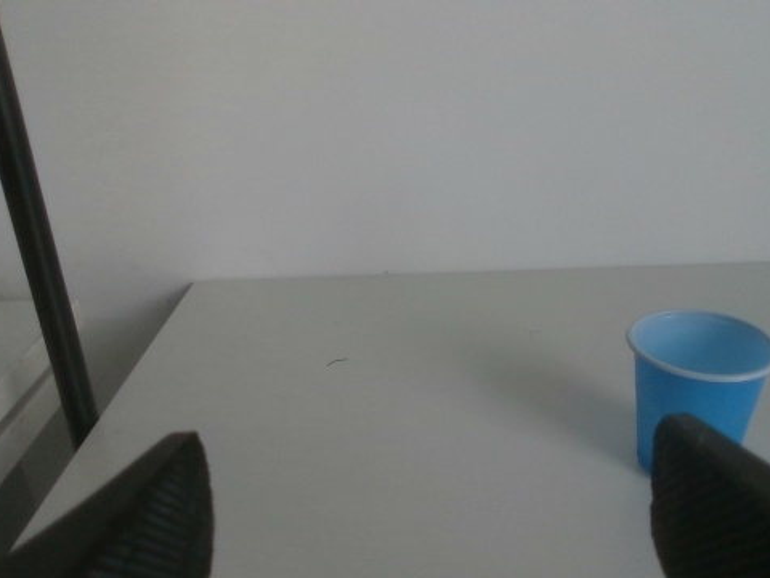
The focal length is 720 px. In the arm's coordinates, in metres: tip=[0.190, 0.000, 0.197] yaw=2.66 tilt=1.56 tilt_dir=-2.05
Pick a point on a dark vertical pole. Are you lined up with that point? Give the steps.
Dark vertical pole: at (28, 227)
Where the gripper would land if lowered straight down: below the picture
Gap right in the picture ≈ -0.215 m
Gap up in the picture ≈ 0.288 m
Picture right, in the arm's axes = (cos(yaw), sin(yaw)) = (cos(2.66), sin(2.66)) = (-0.886, 0.463)
Picture up, in the arm's axes = (-sin(yaw), cos(yaw)) = (-0.463, -0.886)
Move = gap right × picture right + gap up × picture up = -0.215 × (-0.886, 0.463) + 0.288 × (-0.463, -0.886) = (0.057, -0.355) m
Target = tip + move = (0.190, 0.000) + (0.057, -0.355) = (0.247, -0.355) m
Length of the move = √(0.057² + (-0.355)²) = 0.360 m
Lined up (within 0.02 m)? 0.360 ≥ 0.02, so no
